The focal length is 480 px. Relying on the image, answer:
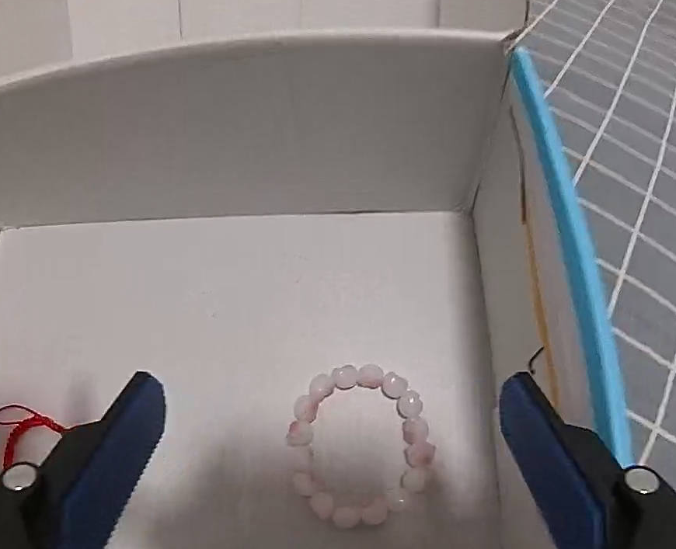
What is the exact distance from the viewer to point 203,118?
0.668ft

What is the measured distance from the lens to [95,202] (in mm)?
258

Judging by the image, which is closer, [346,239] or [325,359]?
[325,359]

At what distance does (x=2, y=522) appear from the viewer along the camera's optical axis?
0.174 feet

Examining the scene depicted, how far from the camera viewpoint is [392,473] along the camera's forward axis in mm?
202

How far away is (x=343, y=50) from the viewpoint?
0.562 ft

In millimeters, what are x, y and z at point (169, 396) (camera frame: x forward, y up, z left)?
(225, -62, 84)

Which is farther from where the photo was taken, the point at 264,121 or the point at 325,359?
the point at 325,359

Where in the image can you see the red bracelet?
(20, 423)

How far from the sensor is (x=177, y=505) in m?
0.20

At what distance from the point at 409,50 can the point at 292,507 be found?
20.0cm

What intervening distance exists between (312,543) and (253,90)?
7.85 inches

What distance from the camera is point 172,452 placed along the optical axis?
212 mm

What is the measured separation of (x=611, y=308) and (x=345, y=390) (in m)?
0.15

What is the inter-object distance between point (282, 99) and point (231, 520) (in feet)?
0.62

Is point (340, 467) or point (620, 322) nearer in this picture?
point (340, 467)

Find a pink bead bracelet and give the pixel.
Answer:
(364, 443)

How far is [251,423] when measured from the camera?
0.713 feet

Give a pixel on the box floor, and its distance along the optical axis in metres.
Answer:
(247, 292), 0.250 metres

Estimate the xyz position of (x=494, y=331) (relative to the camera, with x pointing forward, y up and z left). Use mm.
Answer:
(216, -27, -73)
